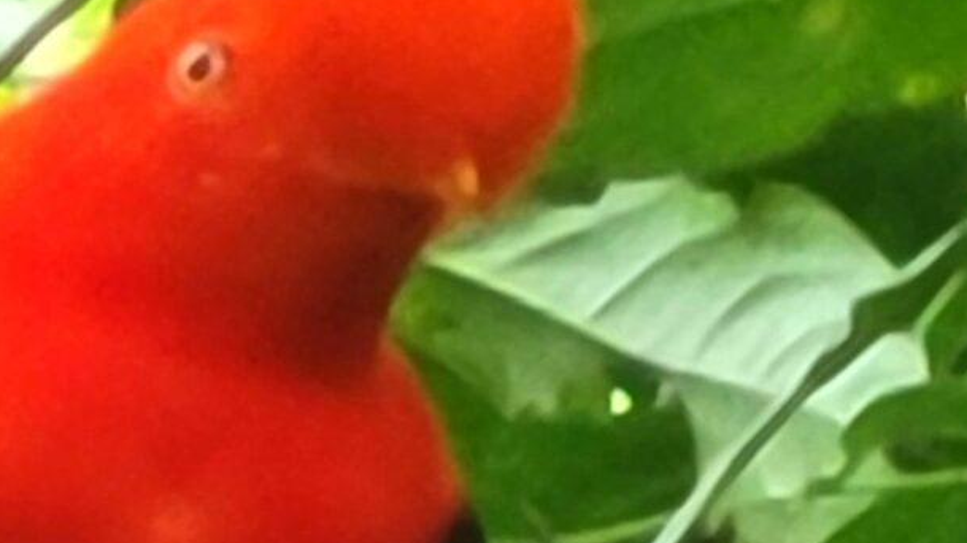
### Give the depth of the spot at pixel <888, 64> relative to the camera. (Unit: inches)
37.1 in

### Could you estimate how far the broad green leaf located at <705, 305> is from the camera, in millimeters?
939 mm

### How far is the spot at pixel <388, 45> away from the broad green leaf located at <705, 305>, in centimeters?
8.7 cm

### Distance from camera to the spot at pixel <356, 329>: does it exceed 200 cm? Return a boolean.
false

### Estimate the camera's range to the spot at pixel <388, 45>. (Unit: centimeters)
88.3 cm

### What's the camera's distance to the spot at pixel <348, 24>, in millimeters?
888 mm

